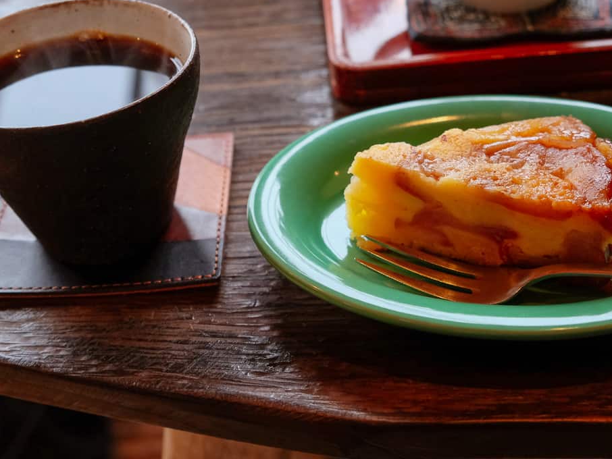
Operator: What distance is the white glazed rim @ x=57, y=28 from the camera at?
A) 41 cm
B) 113 cm
C) 186 cm
D) 68 cm
Robot: A) 41 cm
Operator: What's the z-distance of the dark brown cup @ x=85, y=156 from the camera?
A) 9 cm
B) 14 cm
C) 36 cm
D) 22 cm
Robot: C) 36 cm
Operator: Tell me how far into the scene the patterned coaster @ x=145, y=273 sits, measured from the camera.
A) 39 cm
B) 19 cm
Robot: A) 39 cm
